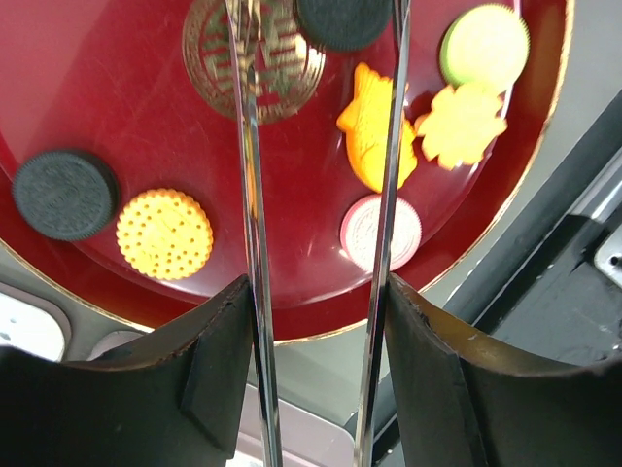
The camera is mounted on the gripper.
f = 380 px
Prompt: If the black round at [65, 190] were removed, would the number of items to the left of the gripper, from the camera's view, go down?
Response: Yes

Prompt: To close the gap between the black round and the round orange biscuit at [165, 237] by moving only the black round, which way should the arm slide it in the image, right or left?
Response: Right

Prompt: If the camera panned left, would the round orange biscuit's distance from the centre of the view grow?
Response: No

